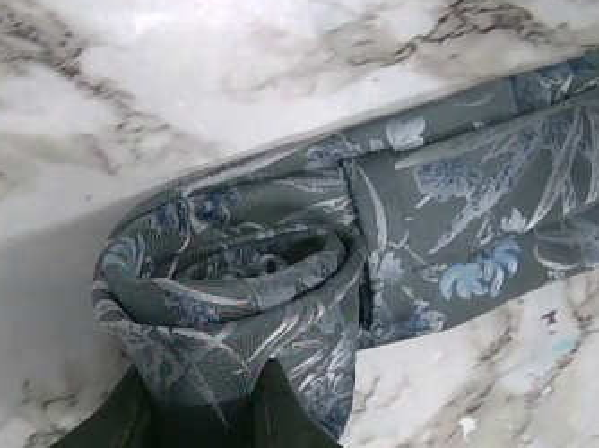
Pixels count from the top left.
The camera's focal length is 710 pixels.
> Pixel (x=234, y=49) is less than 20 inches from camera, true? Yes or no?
Yes.
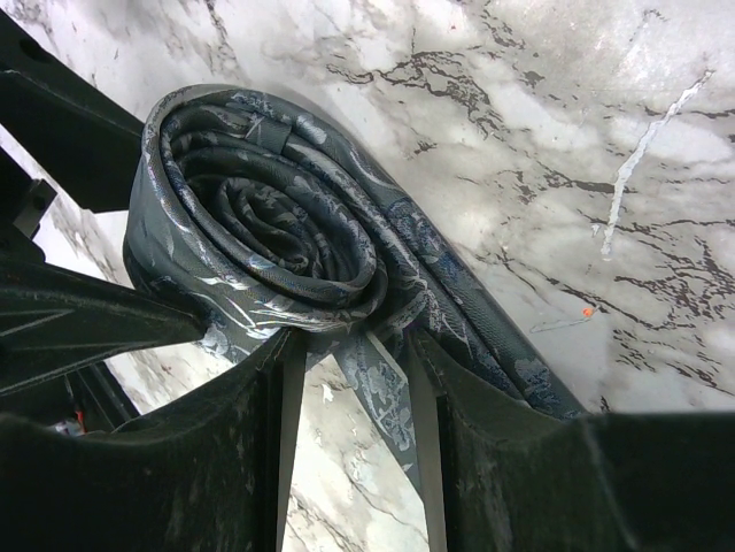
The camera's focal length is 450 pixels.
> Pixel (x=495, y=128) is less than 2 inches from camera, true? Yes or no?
No.
